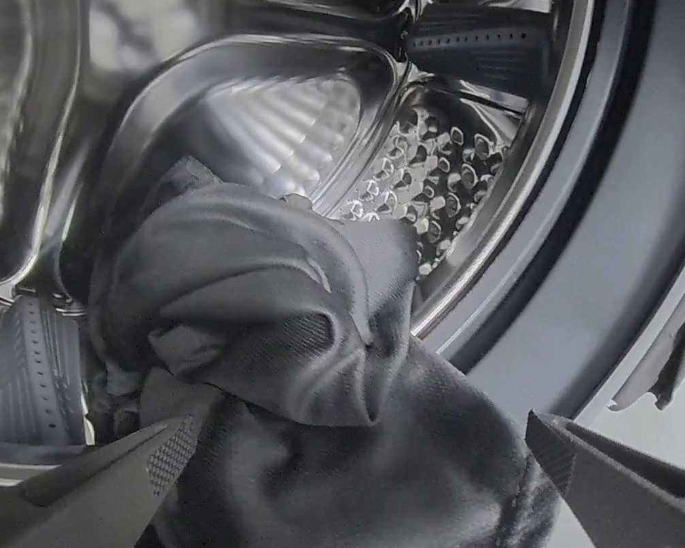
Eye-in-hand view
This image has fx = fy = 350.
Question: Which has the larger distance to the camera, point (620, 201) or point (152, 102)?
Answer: Point (152, 102).

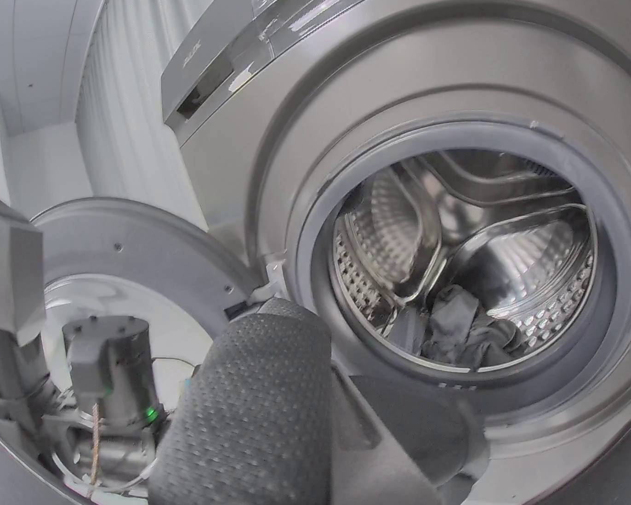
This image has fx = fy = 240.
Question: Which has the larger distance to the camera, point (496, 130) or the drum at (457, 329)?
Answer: The drum at (457, 329).

